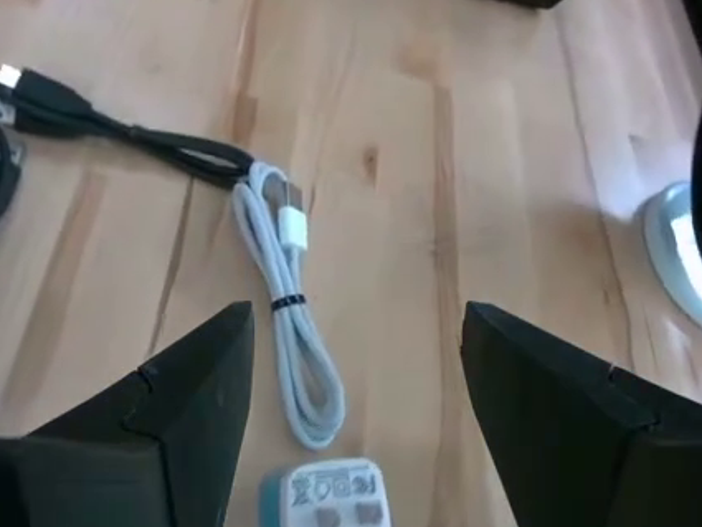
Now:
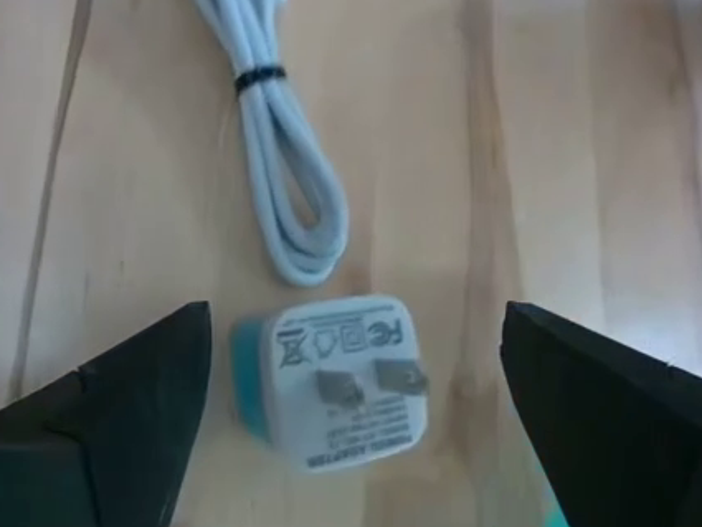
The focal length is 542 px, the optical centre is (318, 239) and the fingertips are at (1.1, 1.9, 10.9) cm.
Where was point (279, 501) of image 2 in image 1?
out of view
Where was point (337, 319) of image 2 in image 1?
[331, 473]
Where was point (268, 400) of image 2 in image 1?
out of view
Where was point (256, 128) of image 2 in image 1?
[284, 337]
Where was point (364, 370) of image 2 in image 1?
[349, 511]
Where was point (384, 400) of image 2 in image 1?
out of view
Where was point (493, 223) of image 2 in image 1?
[458, 404]
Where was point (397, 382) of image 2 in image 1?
[370, 520]
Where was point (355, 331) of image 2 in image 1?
[343, 482]
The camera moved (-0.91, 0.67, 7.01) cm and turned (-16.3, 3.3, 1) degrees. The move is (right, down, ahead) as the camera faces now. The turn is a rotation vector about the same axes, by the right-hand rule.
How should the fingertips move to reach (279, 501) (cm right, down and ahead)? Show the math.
In image 1: out of view, so can't triangulate
Depth ≈ 13.4 cm
Right of the camera = (x − centre x) × depth ÷ focal length = (279 − 318) × 13.4 ÷ 542 = -1.0 cm
Down from the camera = (y − centre y) × depth ÷ focal length = (501 − 239) × 13.4 ÷ 542 = 6.5 cm
Offset = (right, down, depth) − fingertips = (-1.0, 6.5, 13.4) − (1.1, 1.9, 10.9) = (-2.1, 4.6, 2.5) cm
Between the fingers? no
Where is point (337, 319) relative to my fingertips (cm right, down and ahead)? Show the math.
In image 1: (331, 473)
Lens distortion: small
Without the rotation = (331, 473) rotated by (16.3, -3.3, -1) degrees = (302, 306)
Parallax in x = 302 − 337 = -35 px
Pixels from centre = 302 − 318 = -16 px
Depth = (focal length × move right − pixels from centre × move ahead) ÷ parallax = (542 × (-0.91) − (-16) × 7.01) ÷ (-35) = (-493.22 − (-112.16)) ÷ (-35) = -381.06 ÷ (-35) = 10.9 cm
Right of the camera = (x − centre x) × depth ÷ focal length = (337 − 318) × 10.9 ÷ 542 = 0.4 cm
Down from the camera = (y − centre y) × depth ÷ focal length = (319 − 239) × 10.9 ÷ 542 = 1.6 cm
Offset = (right, down, depth) − fingertips = (0.4, 1.6, 10.9) − (1.1, 1.9, 10.9) = (-0.7, -0.3, 0.0) cm
Between the fingers? yes
